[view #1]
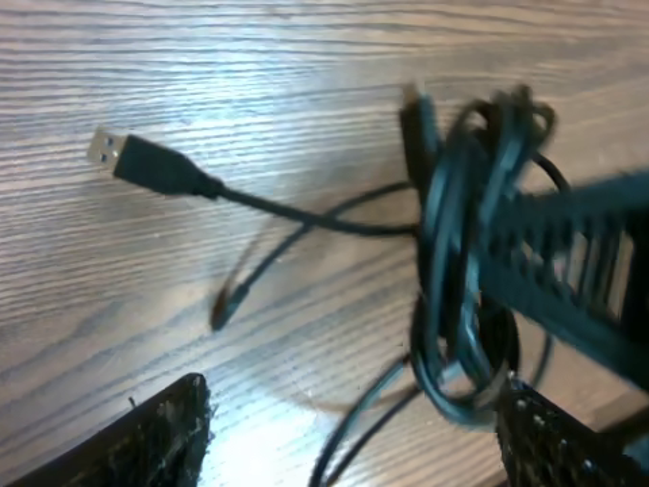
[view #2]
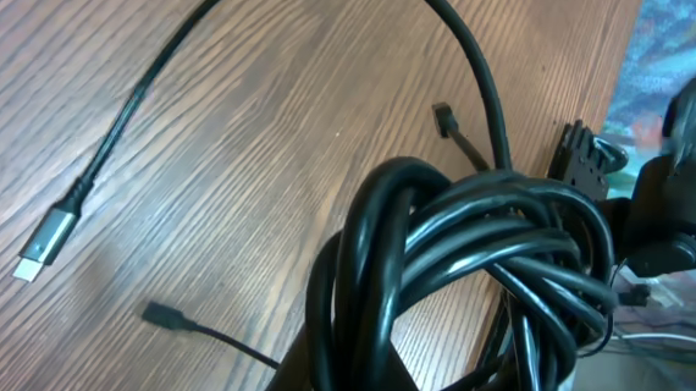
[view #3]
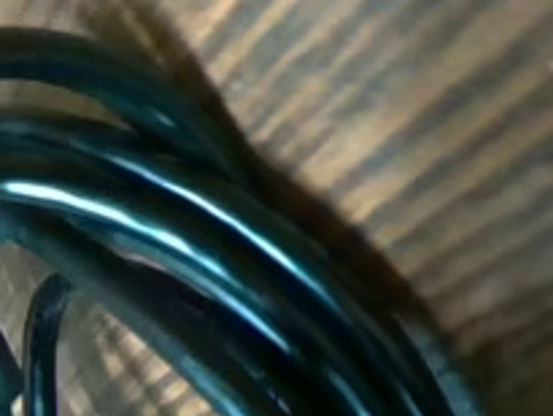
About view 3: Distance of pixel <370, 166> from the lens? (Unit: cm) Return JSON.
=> {"estimate_cm": 8.8}
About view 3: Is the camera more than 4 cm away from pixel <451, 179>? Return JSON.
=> {"estimate": true}
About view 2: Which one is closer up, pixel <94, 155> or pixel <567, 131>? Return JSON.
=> {"estimate": "pixel <94, 155>"}
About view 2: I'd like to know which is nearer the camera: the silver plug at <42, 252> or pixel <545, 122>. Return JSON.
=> {"estimate": "silver plug at <42, 252>"}
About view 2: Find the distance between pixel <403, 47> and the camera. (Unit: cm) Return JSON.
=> {"estimate_cm": 39.4}
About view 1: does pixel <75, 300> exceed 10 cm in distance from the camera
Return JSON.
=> {"estimate": true}
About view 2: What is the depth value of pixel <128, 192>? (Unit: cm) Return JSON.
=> {"estimate_cm": 26.4}
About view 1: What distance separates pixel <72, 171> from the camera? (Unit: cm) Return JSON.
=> {"estimate_cm": 21.4}
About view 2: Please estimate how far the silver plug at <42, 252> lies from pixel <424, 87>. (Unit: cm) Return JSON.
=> {"estimate_cm": 33.6}
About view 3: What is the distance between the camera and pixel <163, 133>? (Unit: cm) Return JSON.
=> {"estimate_cm": 9.4}
